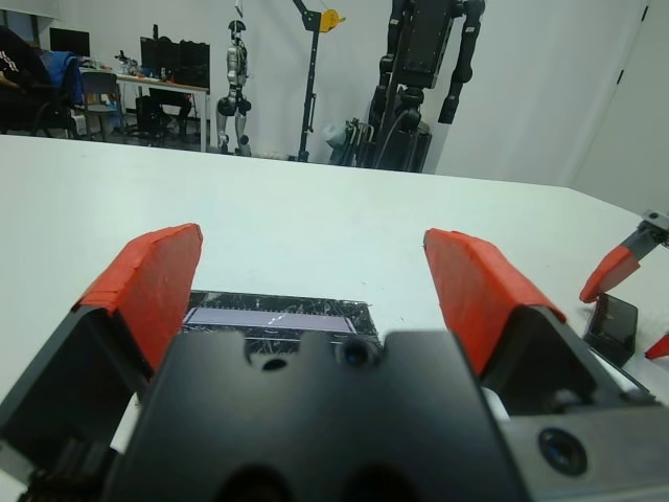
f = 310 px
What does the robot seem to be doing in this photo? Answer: It seems to be positioning its open gripper over a flat dark object on a white table.
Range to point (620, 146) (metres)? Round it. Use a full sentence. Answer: The camera depth at point (620, 146) is 2.1 m.
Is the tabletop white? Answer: Yes, it is white.
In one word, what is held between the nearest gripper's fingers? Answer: Nothing
